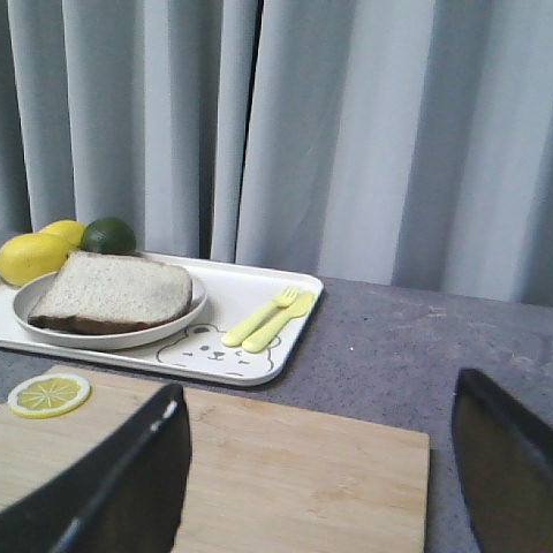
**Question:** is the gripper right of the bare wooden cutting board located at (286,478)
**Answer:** yep

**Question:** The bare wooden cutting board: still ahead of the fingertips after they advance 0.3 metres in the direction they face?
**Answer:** nope

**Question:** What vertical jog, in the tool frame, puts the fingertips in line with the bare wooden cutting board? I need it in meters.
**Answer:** down 0.203

